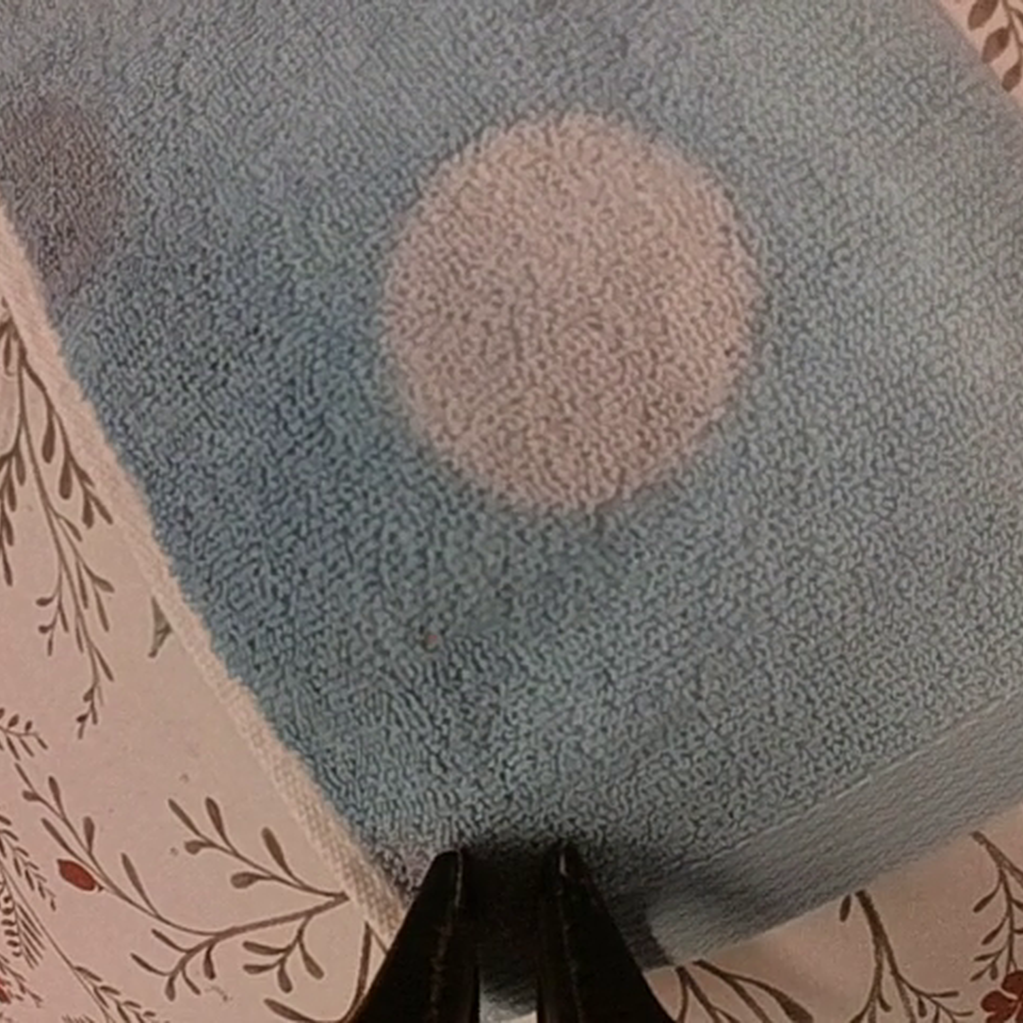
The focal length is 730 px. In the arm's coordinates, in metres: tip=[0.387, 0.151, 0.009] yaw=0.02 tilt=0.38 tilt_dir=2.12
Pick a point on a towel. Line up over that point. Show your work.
Towel: at (627, 399)
Spot straight below the gripper: (509, 867)
Error right in the image ~ 0.015 m
Error up in the image ~ 0.065 m
Image right, in the arm's axes = (cos(yaw), sin(yaw)) = (cos(0.02), sin(0.02)) = (1.000, 0.020)
Image up, in the arm's axes = (-sin(yaw), cos(yaw)) = (-0.020, 1.000)
Move = error right * image right + error up * image up = 0.015 * (1.000, 0.020) + 0.065 * (-0.020, 1.000) = (0.014, 0.065) m
Target = tip + move = (0.387, 0.151) + (0.014, 0.065) = (0.401, 0.216) m
Length of the move = sqrt(0.014**2 + 0.065**2) = 0.066 m
Lined up before moving (within 0.02 m)? 0.066 >= 0.02, so no
